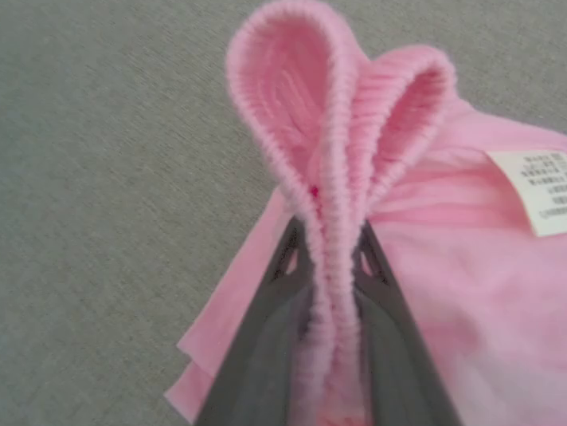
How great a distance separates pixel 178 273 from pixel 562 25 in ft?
0.733

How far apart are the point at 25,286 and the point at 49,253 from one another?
0.66 inches

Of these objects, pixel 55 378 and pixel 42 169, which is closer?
pixel 55 378

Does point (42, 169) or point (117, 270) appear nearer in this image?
point (117, 270)

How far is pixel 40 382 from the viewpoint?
16.6cm

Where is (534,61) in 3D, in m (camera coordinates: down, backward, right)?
(-0.074, -0.178, 0.123)

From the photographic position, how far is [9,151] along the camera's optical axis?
0.199 m

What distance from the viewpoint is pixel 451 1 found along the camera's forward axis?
19.7 centimetres

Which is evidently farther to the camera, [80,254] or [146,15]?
[146,15]

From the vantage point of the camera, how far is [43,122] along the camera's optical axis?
0.201m

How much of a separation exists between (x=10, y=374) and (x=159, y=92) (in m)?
0.136

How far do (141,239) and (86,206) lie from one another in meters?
0.033

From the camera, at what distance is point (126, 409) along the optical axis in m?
0.156

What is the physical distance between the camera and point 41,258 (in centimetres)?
17.9

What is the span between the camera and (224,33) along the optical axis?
7.99 inches

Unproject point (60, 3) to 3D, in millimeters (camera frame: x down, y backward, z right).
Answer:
(-121, -228, -129)

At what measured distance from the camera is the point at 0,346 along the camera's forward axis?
0.173 metres
